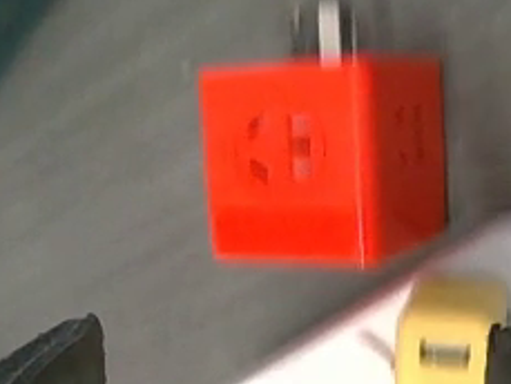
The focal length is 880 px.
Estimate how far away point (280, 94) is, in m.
0.253
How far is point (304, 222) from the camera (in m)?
0.257
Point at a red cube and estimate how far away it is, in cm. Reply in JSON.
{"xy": [324, 152], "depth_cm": 25.0}
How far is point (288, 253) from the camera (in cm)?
26.1
